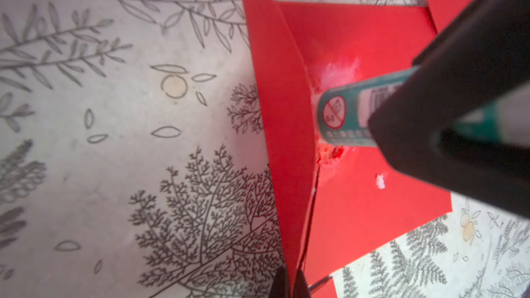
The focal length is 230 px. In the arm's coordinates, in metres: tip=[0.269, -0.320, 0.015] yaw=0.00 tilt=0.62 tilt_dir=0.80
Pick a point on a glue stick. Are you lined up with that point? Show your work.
Glue stick: at (346, 108)
Going straight down, the gripper lands at: (292, 272)
Offset right in the picture: about 0.005 m
Offset up in the picture: about 0.062 m
Picture right, in the arm's axes = (cos(yaw), sin(yaw)) = (cos(0.00), sin(0.00)) = (1.000, 0.000)
Picture up, in the arm's axes = (-sin(yaw), cos(yaw)) = (0.000, 1.000)
Move = offset right * picture right + offset up * picture up = 0.005 * (1.000, 0.000) + 0.062 * (0.000, 1.000) = (0.005, 0.062) m
New position = tip + move = (0.269, -0.320) + (0.005, 0.062) = (0.274, -0.258) m
Distance to move = sqrt(0.005^2 + 0.062^2) = 0.062 m
Lined up (within 0.02 m)? 0.062 >= 0.02, so no
